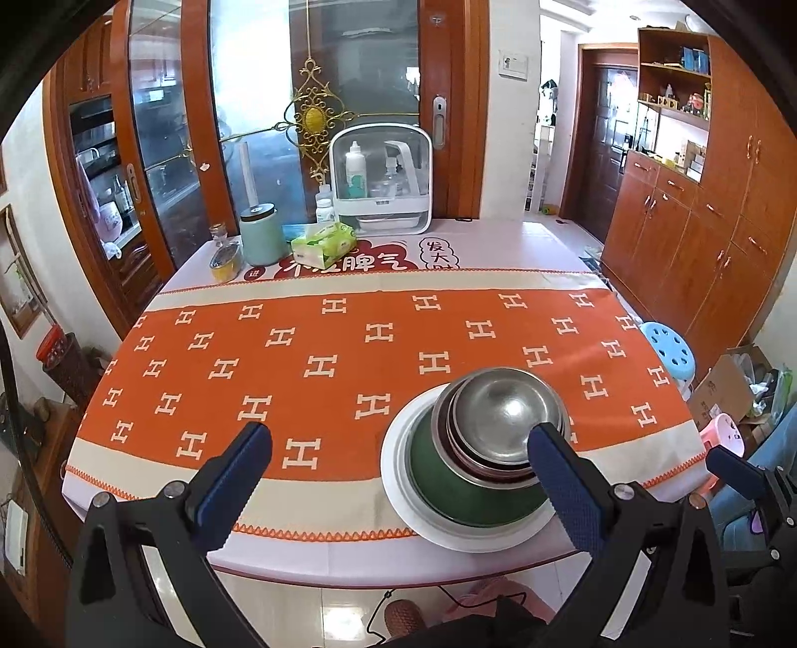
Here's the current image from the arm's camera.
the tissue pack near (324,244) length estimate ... 5.9 in
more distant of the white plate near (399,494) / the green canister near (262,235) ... The green canister
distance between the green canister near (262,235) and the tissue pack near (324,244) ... 6.3 in
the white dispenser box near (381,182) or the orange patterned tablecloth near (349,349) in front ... The orange patterned tablecloth
